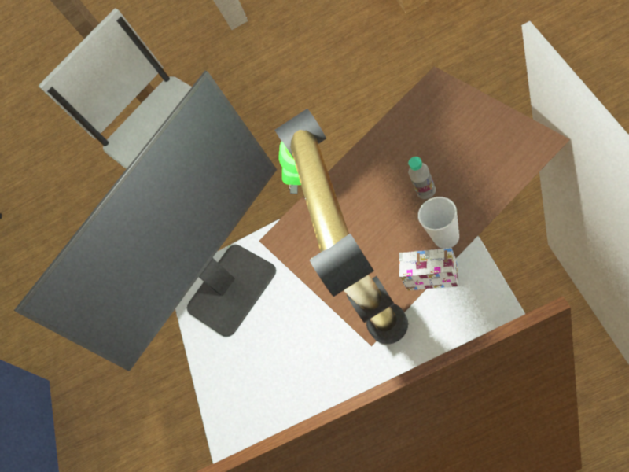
The depth of the bottle seen at (x=421, y=178) is 1.56 m.
The camera sees the cup seen at (x=438, y=219) at a depth of 1.55 m.
Along the camera's viewing axis, the box seen at (x=428, y=269) is 1.45 m out.
The camera's distance to pixel (x=189, y=152) comes out to 1.40 m.
From the viewpoint of this photo, the monitor seen at (x=163, y=237) is 1.44 m away.
The z-distance from the camera to pixel (x=374, y=245) is 1.62 m.
